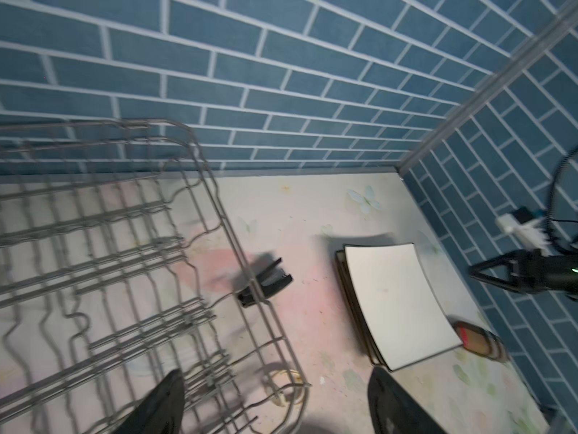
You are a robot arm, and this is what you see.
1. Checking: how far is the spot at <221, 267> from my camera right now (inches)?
Estimated at 16.0 in.
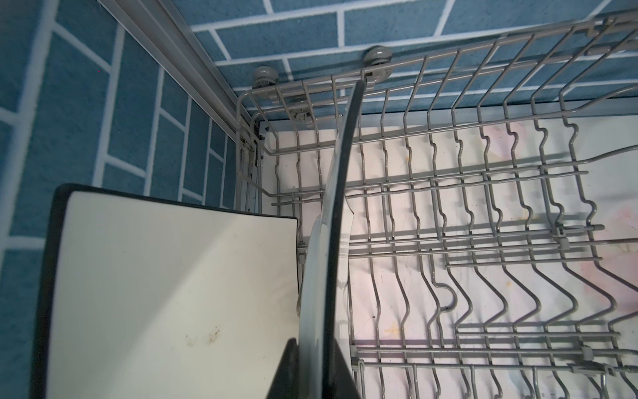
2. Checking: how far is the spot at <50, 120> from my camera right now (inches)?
Estimated at 5.3 in.
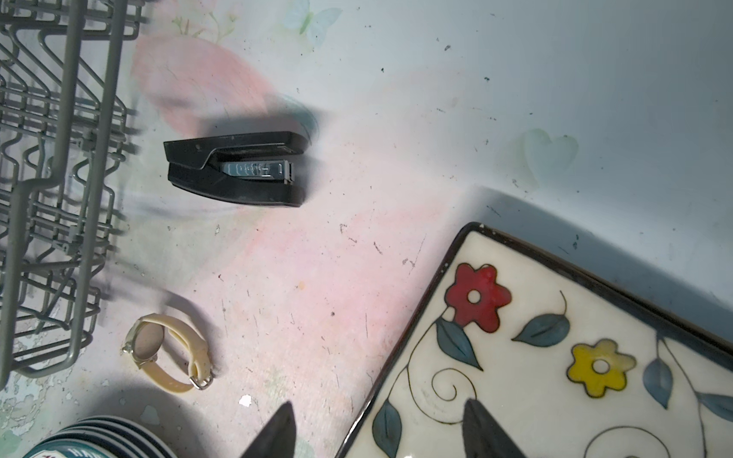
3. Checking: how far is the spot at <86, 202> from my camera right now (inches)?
Estimated at 10.3 in.
